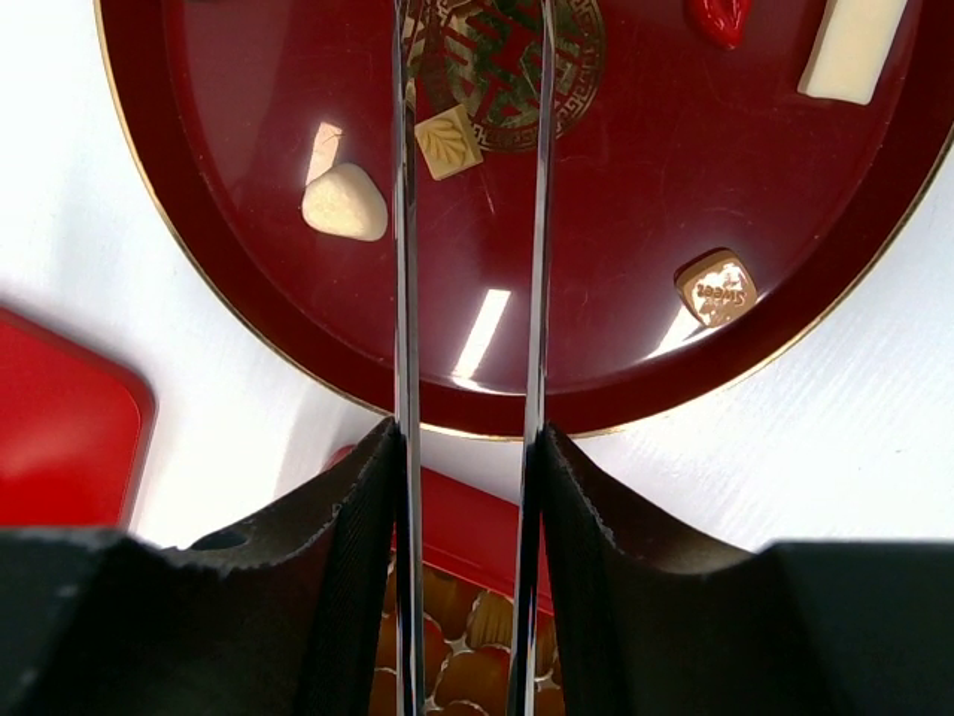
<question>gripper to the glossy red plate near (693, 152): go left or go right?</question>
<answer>Right</answer>
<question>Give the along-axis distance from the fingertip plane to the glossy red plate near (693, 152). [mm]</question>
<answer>About 119 millimetres</answer>
